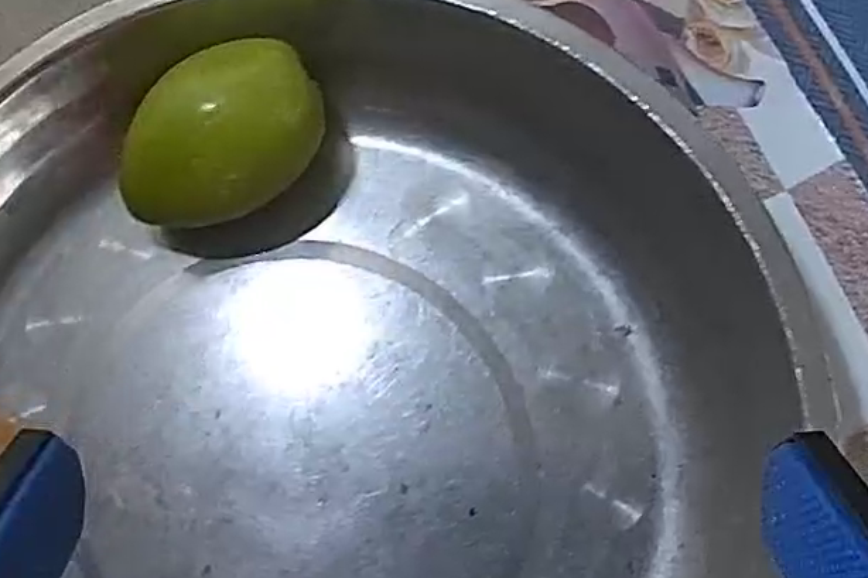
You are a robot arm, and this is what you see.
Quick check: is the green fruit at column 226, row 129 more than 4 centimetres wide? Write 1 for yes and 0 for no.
1
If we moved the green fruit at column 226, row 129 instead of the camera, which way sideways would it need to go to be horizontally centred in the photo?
right
